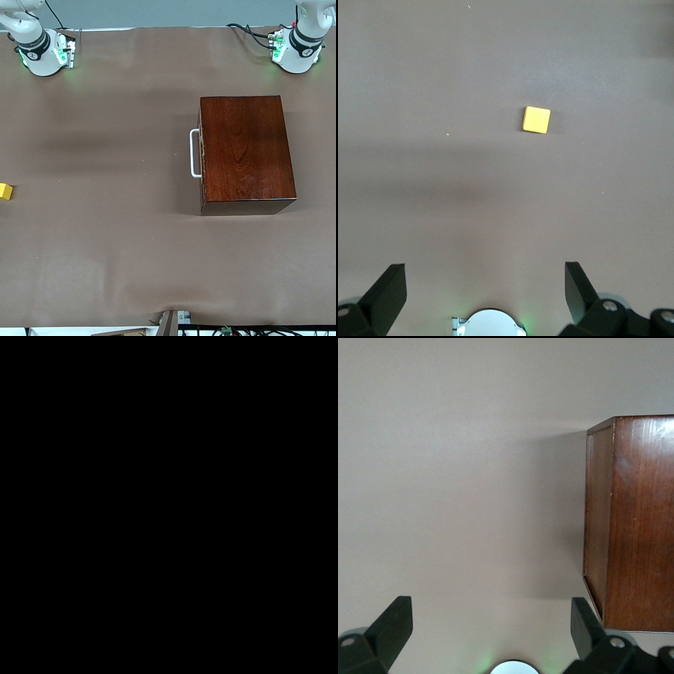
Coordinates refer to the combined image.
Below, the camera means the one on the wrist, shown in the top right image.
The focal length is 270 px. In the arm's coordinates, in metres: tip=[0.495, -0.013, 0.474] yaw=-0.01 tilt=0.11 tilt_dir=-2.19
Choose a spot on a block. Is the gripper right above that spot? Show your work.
Block: at (537, 121)
Going straight down, the gripper lands at: (509, 153)
Gap right in the image ≈ 0.059 m
Gap up in the image ≈ 0.073 m
Image right, in the arm's axes = (cos(yaw), sin(yaw)) = (cos(-0.01), sin(-0.01)) = (1.000, -0.010)
Image up, in the arm's axes = (-sin(yaw), cos(yaw)) = (0.010, 1.000)
Move = gap right × image right + gap up × image up = 0.059 × (1.000, -0.010) + 0.073 × (0.010, 1.000) = (0.060, 0.072) m
New position = tip + move = (0.495, -0.013) + (0.060, 0.072) = (0.555, 0.059) m
Distance to move = √(0.060² + 0.072²) = 0.094 m
Lined up (within 0.02 m)? 0.094 ≥ 0.02, so no
